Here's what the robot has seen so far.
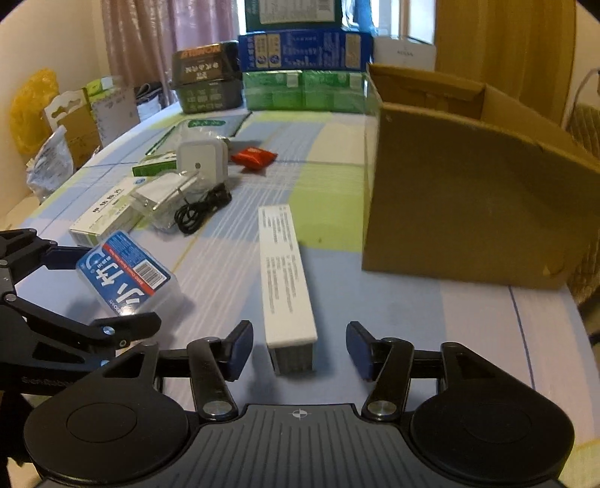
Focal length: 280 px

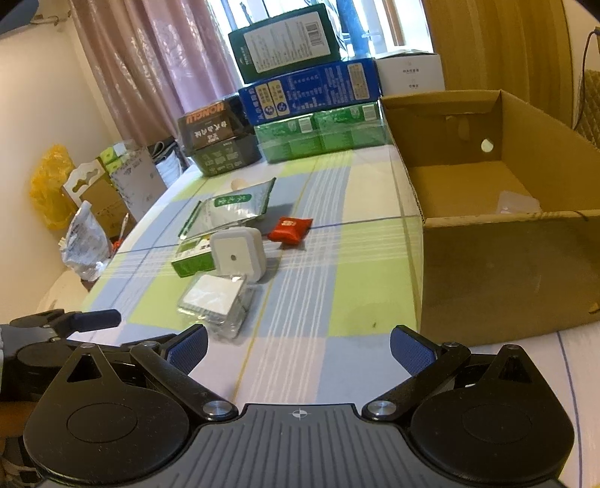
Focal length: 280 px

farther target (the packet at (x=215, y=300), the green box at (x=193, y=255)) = green box
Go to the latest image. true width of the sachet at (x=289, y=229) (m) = 0.049
